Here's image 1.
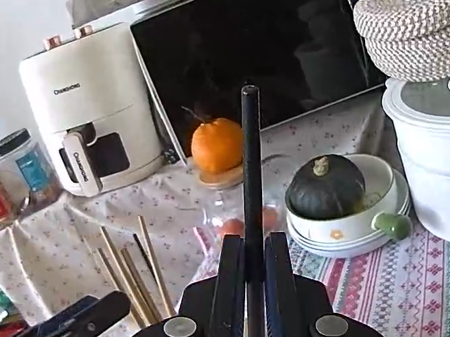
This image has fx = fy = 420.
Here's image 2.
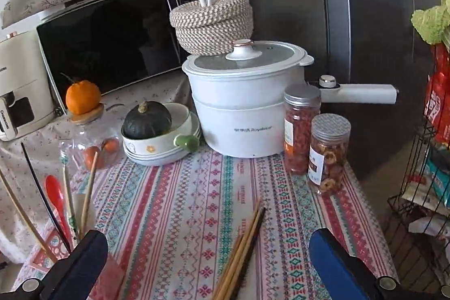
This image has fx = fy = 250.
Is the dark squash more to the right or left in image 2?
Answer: left
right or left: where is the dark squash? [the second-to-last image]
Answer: right
